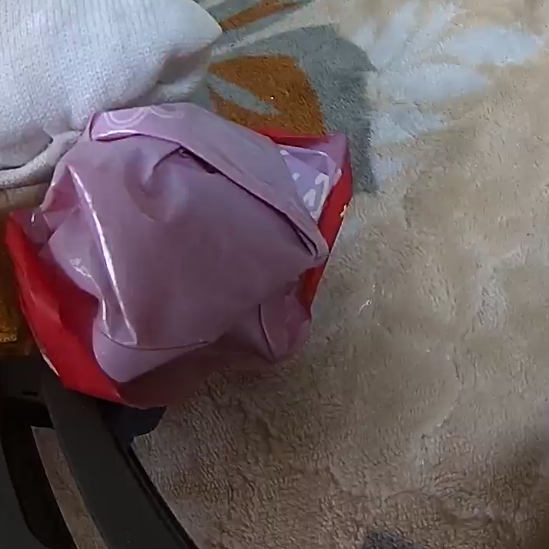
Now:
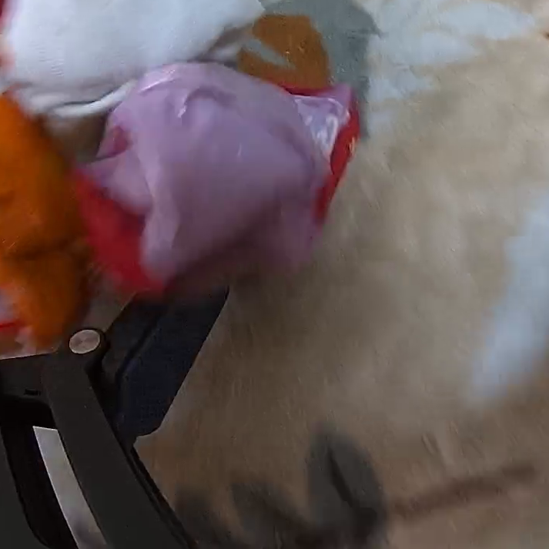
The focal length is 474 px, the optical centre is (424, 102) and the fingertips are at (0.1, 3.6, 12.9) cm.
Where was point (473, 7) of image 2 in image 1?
[475, 33]
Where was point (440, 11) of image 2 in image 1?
[440, 40]
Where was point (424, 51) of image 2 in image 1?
[429, 86]
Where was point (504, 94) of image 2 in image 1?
[525, 125]
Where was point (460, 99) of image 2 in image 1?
[477, 136]
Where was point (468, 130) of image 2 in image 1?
[491, 169]
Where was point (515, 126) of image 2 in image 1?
[542, 160]
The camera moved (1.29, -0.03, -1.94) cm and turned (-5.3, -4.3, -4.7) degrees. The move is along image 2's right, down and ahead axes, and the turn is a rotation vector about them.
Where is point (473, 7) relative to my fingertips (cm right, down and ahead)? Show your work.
Same point in image 1: (475, 33)
Lens distortion: small
With the camera's turn undone = (475, 33) rotated by (5.3, 4.3, 4.7) degrees = (520, -7)
Shift in x = 520 - 473 = 47 px
Pixels from centre = 520 - 424 = 96 px
Depth = (focal length · move right - pixels from centre · move ahead) / shift = (474 · 1.29 - 96 · (-1.94)) / 47 = (611.46 - (-186.24)) / 47 = 797.7 / 47 = 17.0 cm
Right of the camera = (x - centre x) · depth / focal length = (473 - 424) · 17.0 / 474 = 1.8 cm
Down from the camera = (y - centre y) · depth / focal length = (7 - 102) · 17.0 / 474 = -3.4 cm
From the fingertips = (right, down, depth) - fingertips = (1.8, -3.4, 17.0) - (0.1, 3.6, 12.9) = (1.7, -7.0, 4.1) cm
Is that point where the fingertips would close? no
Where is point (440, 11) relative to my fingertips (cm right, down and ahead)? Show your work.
Same point in image 1: (440, 40)
Lens distortion: small
With the camera's turn undone = (440, 40) rotated by (5.3, 4.3, 4.7) degrees = (483, -3)
Shift in x = 483 - 440 = 43 px
Pixels from centre = 483 - 424 = 59 px
Depth = (focal length · move right - pixels from centre · move ahead) / shift = (474 · 1.29 - 59 · (-1.94)) / 43 = (611.46 - (-114.46)) / 43 = 725.92 / 43 = 16.9 cm
Right of the camera = (x - centre x) · depth / focal length = (440 - 424) · 16.9 / 474 = 0.6 cm
Down from the camera = (y - centre y) · depth / focal length = (11 - 102) · 16.9 / 474 = -3.2 cm
From the fingertips = (right, down, depth) - fingertips = (0.6, -3.2, 16.9) - (0.1, 3.6, 12.9) = (0.5, -6.8, 4.0) cm
Is that point where the fingertips would close? no
